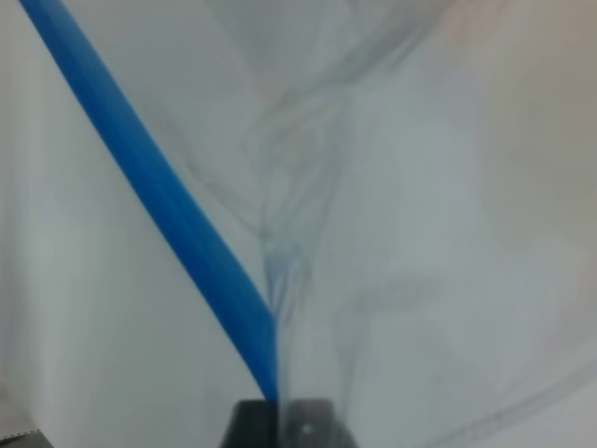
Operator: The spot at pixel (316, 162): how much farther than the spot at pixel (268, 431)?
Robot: Approximately 25.6 cm
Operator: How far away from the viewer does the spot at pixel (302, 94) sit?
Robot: Approximately 37.2 cm
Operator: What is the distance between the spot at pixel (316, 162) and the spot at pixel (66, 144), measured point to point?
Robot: Approximately 25.3 cm
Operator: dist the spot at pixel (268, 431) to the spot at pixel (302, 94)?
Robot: Approximately 28.3 cm
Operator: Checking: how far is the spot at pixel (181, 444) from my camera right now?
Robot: Approximately 45.7 cm
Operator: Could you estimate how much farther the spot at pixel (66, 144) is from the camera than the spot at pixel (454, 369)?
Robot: Approximately 24.0 cm
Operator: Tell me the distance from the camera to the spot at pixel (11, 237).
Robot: Approximately 63.9 cm
